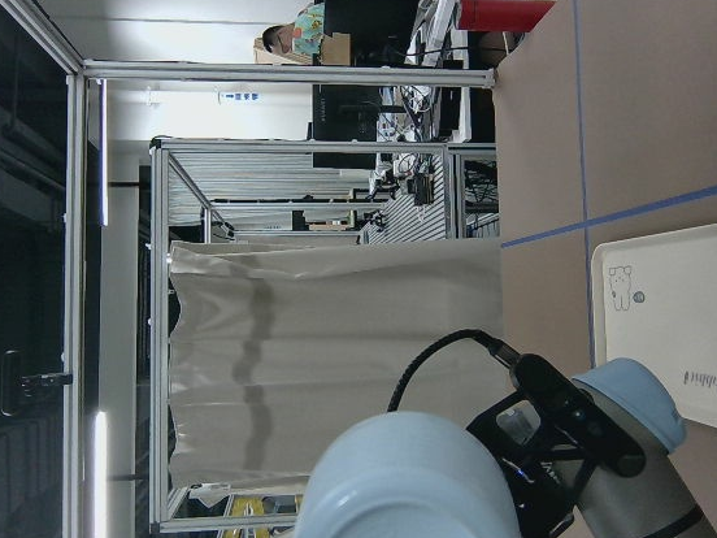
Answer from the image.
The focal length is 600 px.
distance camera the point at (155, 228)

6.2 feet

distance camera the point at (613, 403)

1.4 feet

distance camera the point at (479, 283)

6.3 feet

distance camera the point at (338, 416)

6.1 feet

